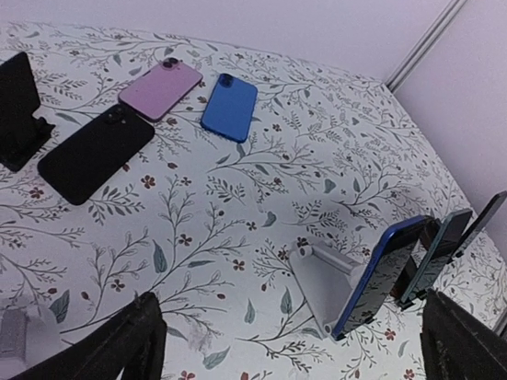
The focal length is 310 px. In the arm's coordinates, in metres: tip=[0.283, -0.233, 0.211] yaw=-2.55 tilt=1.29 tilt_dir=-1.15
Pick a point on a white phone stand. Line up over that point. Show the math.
White phone stand: at (328, 276)
Spot straight below the gripper: (174, 363)
Offset right in the picture ≈ 0.160 m
Offset up in the picture ≈ 0.124 m
Picture right, in the arm's axes = (cos(yaw), sin(yaw)) = (cos(-2.55), sin(-2.55)) = (-0.830, -0.558)
Picture up, in the arm's axes = (-sin(yaw), cos(yaw)) = (0.558, -0.830)
Move = offset right × picture right + offset up × picture up = 0.160 × (-0.830, -0.558) + 0.124 × (0.558, -0.830) = (-0.064, -0.192) m
Goal = tip + move = (0.283, -0.233) + (-0.064, -0.192) = (0.219, -0.425) m
Length of the move = √((-0.064)² + (-0.192)²) = 0.202 m
Lined up before the move (within 0.02 m)? 0.202 ≥ 0.02, so no
